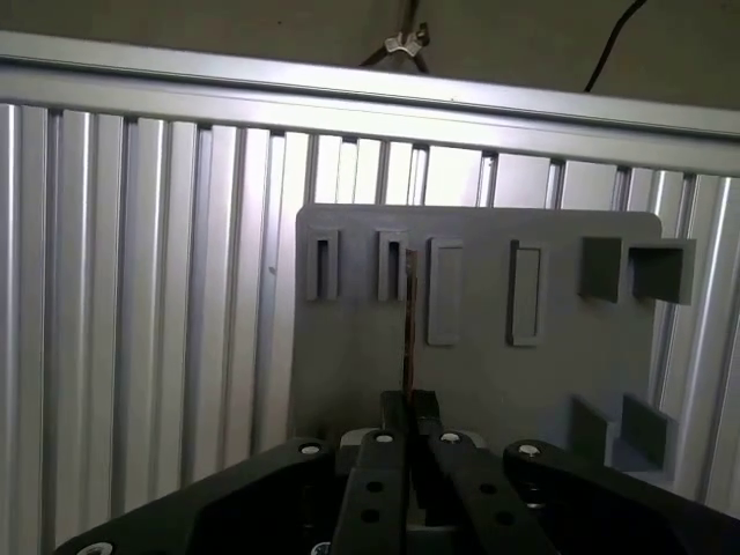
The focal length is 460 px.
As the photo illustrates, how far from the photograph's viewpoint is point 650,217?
258 millimetres

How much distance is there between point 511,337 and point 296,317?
0.119 m

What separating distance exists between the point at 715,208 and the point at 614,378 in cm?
11.6

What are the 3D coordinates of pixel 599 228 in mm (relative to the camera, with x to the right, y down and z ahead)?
(128, -30, 255)

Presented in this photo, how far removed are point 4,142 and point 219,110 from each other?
117 mm

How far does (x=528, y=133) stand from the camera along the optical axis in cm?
25.5

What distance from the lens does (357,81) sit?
247mm

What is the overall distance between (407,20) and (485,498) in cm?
70.8

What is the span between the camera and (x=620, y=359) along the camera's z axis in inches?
10.37

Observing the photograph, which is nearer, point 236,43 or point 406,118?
point 406,118

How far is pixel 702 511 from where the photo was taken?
0.087 metres

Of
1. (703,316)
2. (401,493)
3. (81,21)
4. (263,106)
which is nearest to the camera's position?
(401,493)

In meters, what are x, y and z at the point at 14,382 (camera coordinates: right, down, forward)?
(-0.203, 0.057, 0.258)

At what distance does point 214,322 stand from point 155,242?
0.180 ft

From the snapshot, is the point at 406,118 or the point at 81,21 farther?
the point at 81,21

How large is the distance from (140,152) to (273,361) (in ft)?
0.448

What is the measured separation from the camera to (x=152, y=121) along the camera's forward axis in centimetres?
24.6

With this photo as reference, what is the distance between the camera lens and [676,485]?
0.923 feet

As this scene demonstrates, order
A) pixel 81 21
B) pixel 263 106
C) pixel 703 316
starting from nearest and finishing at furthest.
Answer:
pixel 263 106, pixel 703 316, pixel 81 21

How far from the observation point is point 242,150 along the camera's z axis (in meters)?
0.250

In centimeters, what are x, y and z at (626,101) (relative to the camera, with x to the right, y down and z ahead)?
(14.4, -10.2, 25.5)

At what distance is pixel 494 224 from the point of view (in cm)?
25.1

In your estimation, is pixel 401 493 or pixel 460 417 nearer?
pixel 401 493
